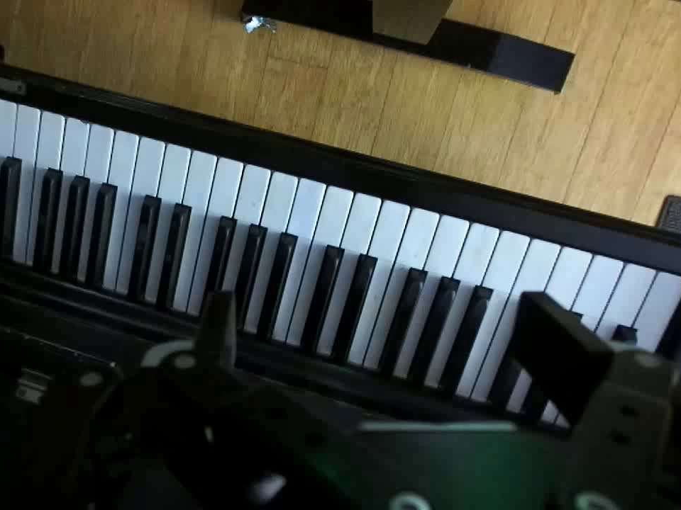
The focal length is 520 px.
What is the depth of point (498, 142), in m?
1.07
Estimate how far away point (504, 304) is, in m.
0.42
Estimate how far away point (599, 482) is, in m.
0.07
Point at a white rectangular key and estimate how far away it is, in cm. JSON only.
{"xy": [452, 229], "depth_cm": 41.3}
